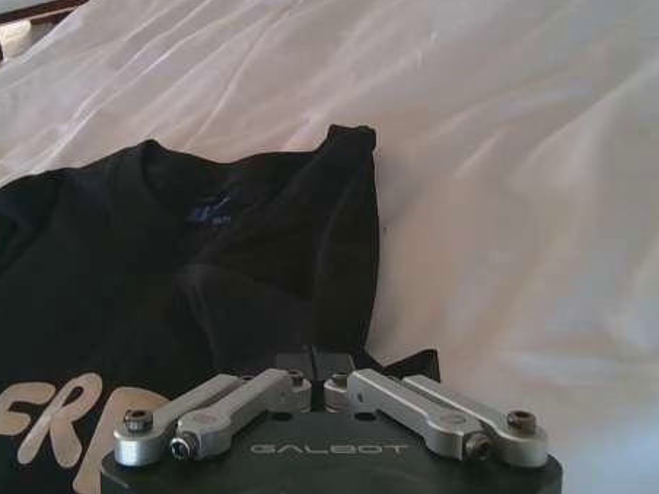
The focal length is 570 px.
sensor-to-spot at (147, 18) distance = 81.0 cm.
deeper object, the spot at (427, 258) vs the spot at (107, 223) = The spot at (107, 223).
depth at the spot at (185, 89) = 54.9 cm.
the spot at (210, 101) range from camera = 51.2 cm.
